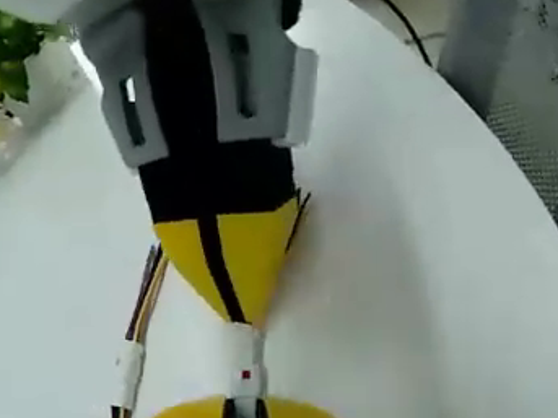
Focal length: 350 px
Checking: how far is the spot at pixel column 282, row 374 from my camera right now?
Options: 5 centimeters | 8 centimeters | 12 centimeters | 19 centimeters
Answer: 12 centimeters
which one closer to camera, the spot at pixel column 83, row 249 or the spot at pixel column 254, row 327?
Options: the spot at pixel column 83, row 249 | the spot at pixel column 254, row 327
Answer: the spot at pixel column 254, row 327
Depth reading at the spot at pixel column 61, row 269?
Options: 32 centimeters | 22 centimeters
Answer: 22 centimeters
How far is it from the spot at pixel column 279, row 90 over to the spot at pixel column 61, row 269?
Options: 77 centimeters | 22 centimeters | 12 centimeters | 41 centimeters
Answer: 22 centimeters
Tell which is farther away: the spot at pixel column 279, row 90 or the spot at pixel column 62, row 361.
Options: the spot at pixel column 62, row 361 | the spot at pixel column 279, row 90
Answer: the spot at pixel column 62, row 361
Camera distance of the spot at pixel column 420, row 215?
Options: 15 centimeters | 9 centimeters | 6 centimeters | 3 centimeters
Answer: 15 centimeters
